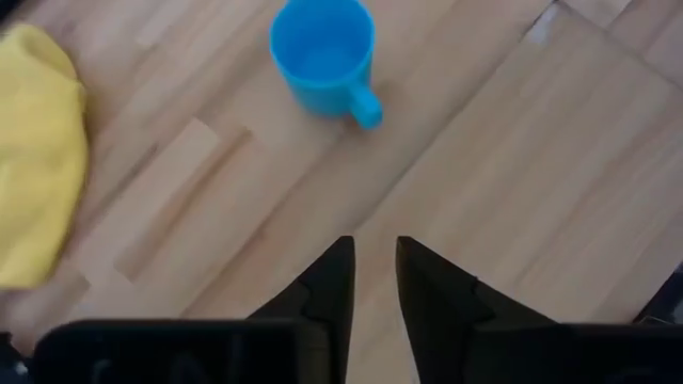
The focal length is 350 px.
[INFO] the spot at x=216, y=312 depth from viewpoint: 14 inches
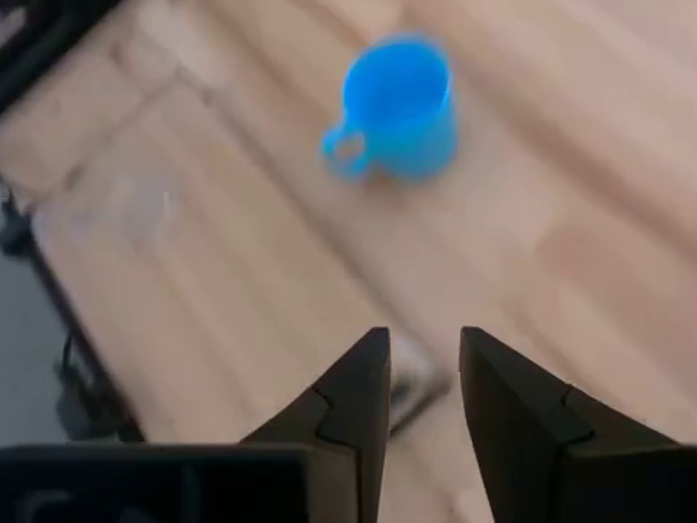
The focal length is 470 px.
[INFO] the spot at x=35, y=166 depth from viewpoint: 24 inches
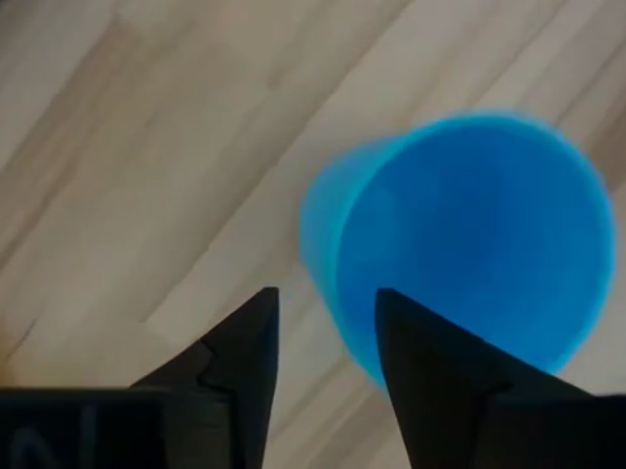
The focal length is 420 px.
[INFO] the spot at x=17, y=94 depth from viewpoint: 7 inches
